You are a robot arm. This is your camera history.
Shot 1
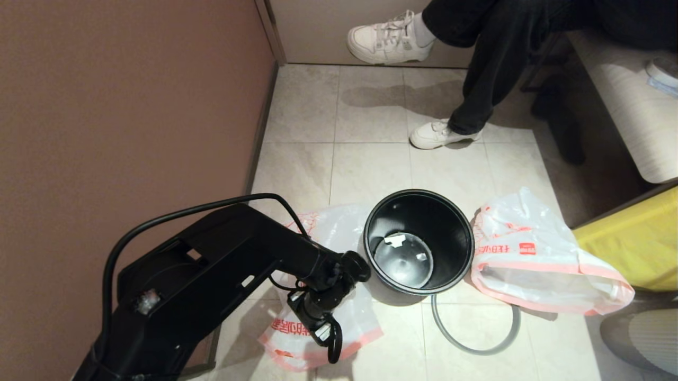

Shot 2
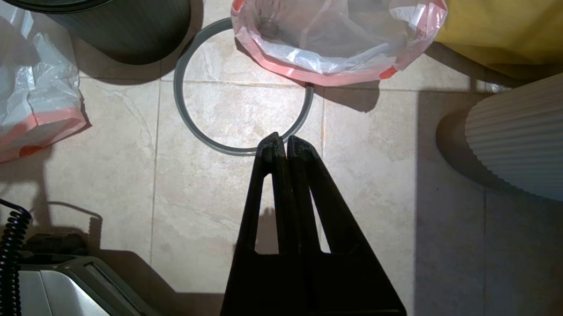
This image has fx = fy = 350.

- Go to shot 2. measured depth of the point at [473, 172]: 62.1 cm
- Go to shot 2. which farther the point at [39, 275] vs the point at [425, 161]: the point at [425, 161]
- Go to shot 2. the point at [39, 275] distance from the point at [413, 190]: 58.2 cm
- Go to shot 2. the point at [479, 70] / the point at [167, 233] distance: 64.9 cm
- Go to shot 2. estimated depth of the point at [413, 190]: 64.8 cm
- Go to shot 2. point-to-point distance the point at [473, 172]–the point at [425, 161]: 7.9 cm
